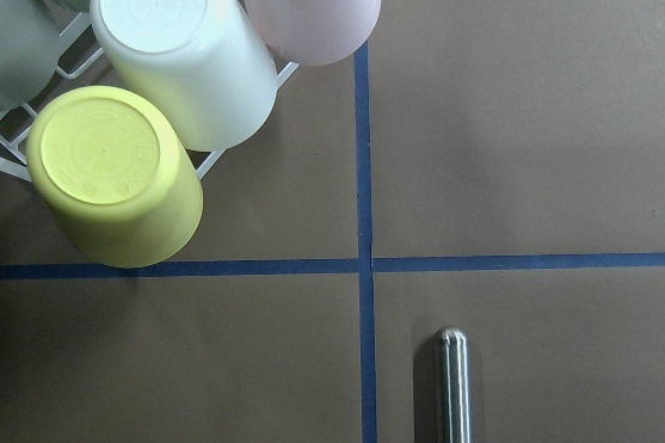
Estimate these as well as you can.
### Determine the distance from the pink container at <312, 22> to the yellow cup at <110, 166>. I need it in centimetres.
It's about 12.1 centimetres.

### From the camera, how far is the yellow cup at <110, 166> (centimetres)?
Somewhere near 22.1 centimetres.

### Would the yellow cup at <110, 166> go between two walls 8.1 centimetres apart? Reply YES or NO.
YES

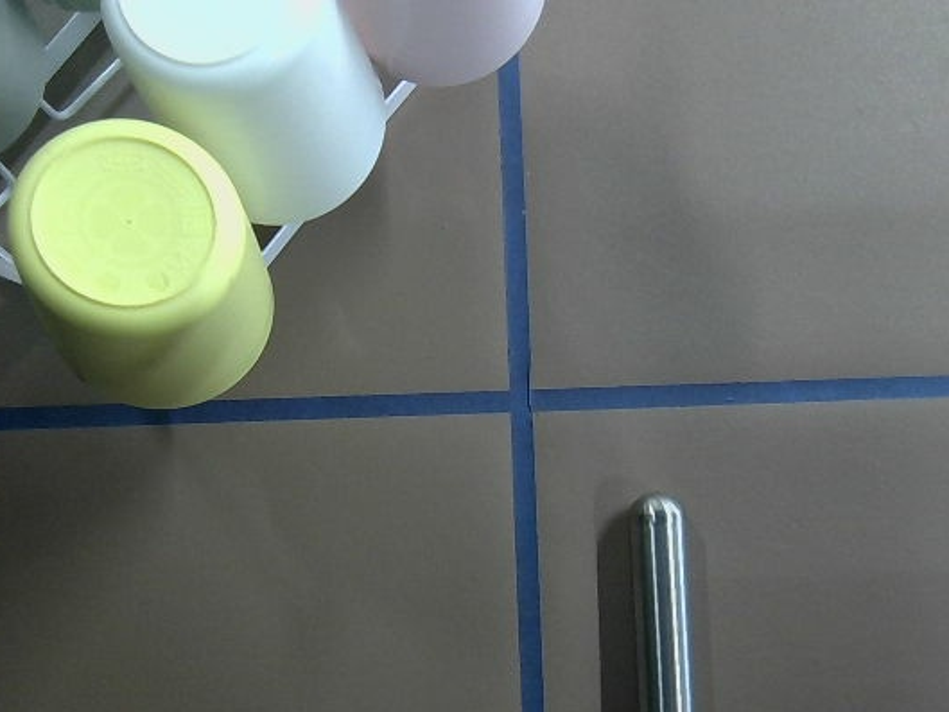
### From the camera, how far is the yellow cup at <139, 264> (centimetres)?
Somewhere near 21.0 centimetres.

